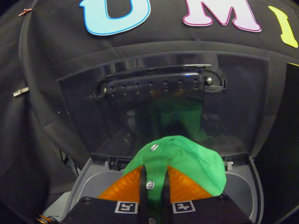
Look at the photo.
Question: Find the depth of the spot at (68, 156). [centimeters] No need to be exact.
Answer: ~82 cm

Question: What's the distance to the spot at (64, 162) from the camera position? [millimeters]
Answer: ~832 mm

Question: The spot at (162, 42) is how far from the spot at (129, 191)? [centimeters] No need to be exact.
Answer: ~49 cm

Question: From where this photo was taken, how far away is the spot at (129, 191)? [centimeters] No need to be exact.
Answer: ~9 cm

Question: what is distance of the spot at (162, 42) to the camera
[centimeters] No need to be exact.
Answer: ~42 cm

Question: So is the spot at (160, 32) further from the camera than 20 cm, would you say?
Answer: yes

